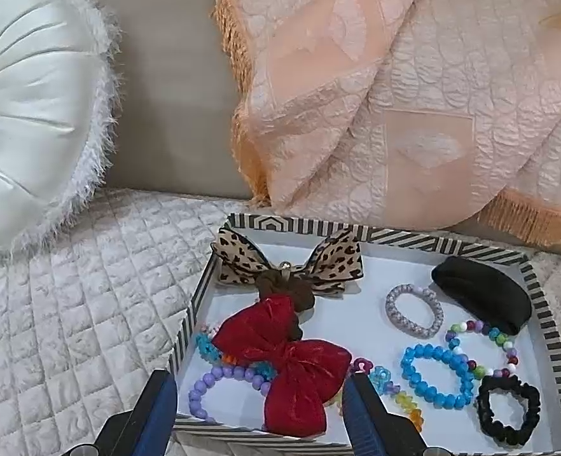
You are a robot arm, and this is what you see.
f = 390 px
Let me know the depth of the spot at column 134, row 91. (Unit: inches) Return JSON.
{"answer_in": 19.0}
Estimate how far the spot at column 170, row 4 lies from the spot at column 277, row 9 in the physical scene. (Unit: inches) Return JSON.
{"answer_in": 5.4}
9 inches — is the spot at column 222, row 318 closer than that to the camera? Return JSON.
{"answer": false}
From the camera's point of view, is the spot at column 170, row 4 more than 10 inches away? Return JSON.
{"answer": true}
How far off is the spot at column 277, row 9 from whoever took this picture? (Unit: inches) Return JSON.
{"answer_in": 15.7}
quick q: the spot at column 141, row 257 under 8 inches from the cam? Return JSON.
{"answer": false}
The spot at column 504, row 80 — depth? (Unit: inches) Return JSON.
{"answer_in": 13.8}
